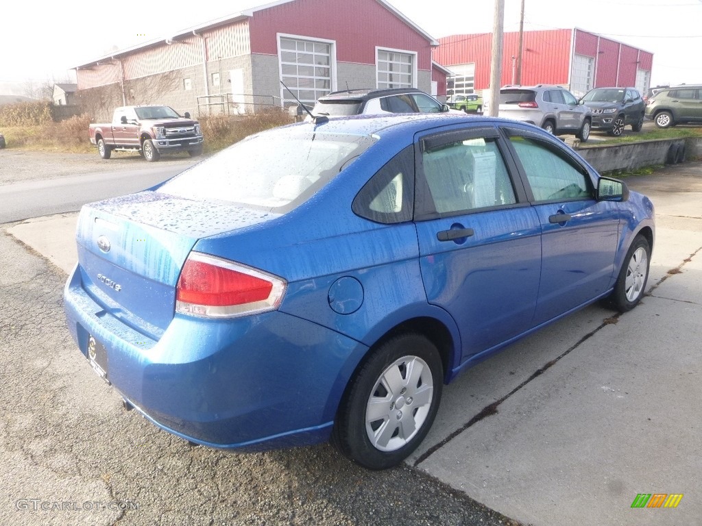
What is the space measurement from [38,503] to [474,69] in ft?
159

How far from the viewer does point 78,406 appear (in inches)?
132

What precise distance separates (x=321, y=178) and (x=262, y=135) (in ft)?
3.66

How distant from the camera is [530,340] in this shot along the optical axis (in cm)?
422

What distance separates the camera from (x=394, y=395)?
2662mm

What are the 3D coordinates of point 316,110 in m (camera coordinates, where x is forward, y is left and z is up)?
(12.27, 0.74, 3.28)

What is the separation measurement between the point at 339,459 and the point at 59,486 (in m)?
1.31

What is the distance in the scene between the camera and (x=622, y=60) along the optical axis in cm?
5147

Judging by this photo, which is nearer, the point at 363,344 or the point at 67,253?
the point at 363,344

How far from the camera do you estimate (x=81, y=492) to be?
2600mm

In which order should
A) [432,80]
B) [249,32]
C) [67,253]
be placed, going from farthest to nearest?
[432,80]
[249,32]
[67,253]

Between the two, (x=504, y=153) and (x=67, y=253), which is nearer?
(x=504, y=153)

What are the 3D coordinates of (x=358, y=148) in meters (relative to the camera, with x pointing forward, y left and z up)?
(2.75, -0.03, 0.55)

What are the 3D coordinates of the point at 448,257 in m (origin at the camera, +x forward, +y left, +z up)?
(2.77, -0.47, 0.02)

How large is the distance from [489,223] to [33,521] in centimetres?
256

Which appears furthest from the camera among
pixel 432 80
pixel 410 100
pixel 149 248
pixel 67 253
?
pixel 432 80

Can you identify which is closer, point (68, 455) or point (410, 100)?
point (68, 455)

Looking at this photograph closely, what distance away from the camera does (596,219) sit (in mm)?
3941

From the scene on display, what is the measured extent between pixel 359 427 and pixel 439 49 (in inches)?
2009

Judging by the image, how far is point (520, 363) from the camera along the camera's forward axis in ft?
12.6

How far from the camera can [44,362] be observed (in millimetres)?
3902

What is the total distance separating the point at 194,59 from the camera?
93.5 ft

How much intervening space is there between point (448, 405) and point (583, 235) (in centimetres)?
148
